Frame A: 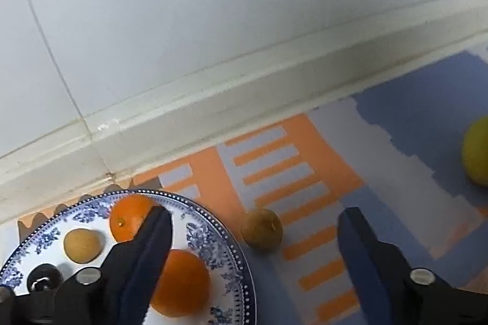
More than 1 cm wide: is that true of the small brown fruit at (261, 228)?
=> Yes.
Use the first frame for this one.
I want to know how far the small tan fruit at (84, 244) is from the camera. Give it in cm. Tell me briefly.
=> About 20.6 cm.
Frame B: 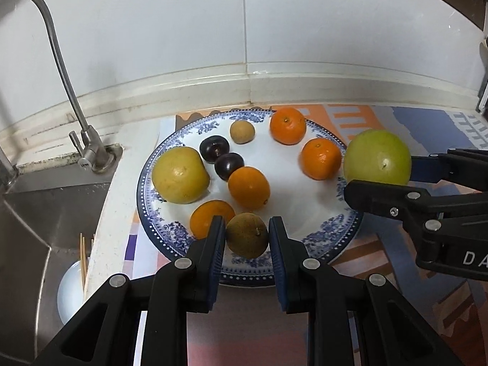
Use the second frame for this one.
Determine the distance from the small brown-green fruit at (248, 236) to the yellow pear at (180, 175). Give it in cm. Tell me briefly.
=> Estimated: 7.9 cm.
